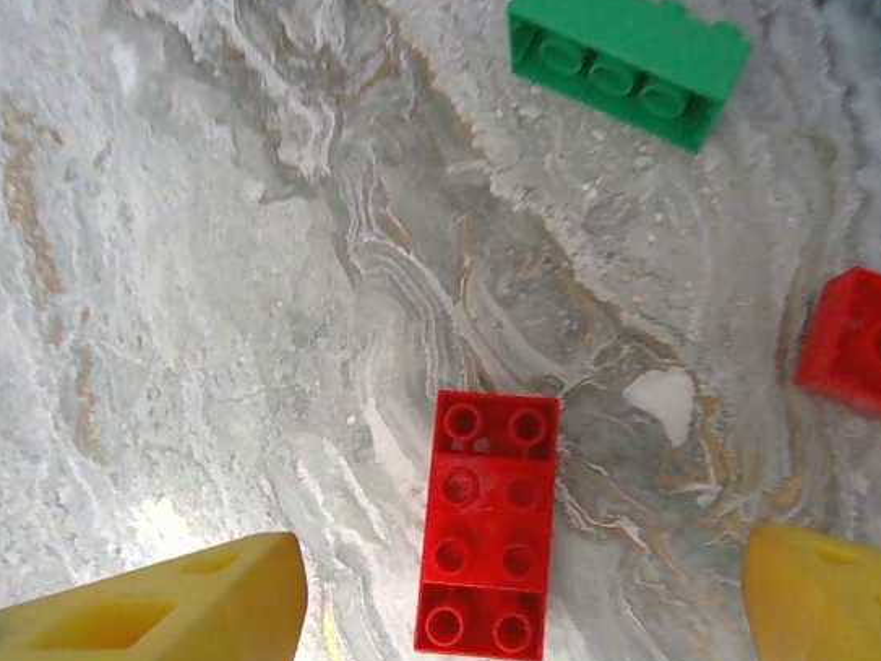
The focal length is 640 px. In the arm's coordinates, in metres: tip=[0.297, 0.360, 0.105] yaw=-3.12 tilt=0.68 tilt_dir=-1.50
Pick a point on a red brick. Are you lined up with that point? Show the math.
Red brick: pixel (489, 544)
Spot straight below the gripper: (534, 525)
Gap right in the image ≈ -0.011 m
Gap up in the image ≈ -0.005 m
Image right, in the arm's axes = (cos(yaw), sin(yaw)) = (cos(-3.12), sin(-3.12)) = (-1.000, -0.022)
Image up, in the arm's axes = (-sin(yaw), cos(yaw)) = (0.022, -1.000)
Move = gap right * image right + gap up * image up = -0.011 * (-1.000, -0.022) + (-0.005) * (0.022, -1.000) = (0.011, 0.005) m
Goal = tip + move = (0.297, 0.360) + (0.011, 0.005) = (0.308, 0.365) m
Length of the move = sqrt(0.011^2 + 0.005^2) = 0.012 m
Lined up (within 0.02 m)? 0.012 < 0.02, so yes
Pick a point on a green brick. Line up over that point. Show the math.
Green brick: pixel (627, 54)
Spot straight below the gripper: (534, 525)
Gap right in the image ≈ 0.028 m
Gap up in the image ≈ 0.118 m
Image right, in the arm's axes = (cos(yaw), sin(yaw)) = (cos(-3.12), sin(-3.12)) = (-1.000, -0.022)
Image up, in the arm's axes = (-sin(yaw), cos(yaw)) = (0.022, -1.000)
Move = gap right * image right + gap up * image up = 0.028 * (-1.000, -0.022) + 0.118 * (0.022, -1.000) = (-0.025, -0.119) m
Goal = tip + move = (0.297, 0.360) + (-0.025, -0.119) = (0.272, 0.241) m
Length of the move = sqrt((-0.025)^2 + (-0.119)^2) = 0.122 m
Lined up to begin with (within 0.02 m)? 0.122 >= 0.02, so no
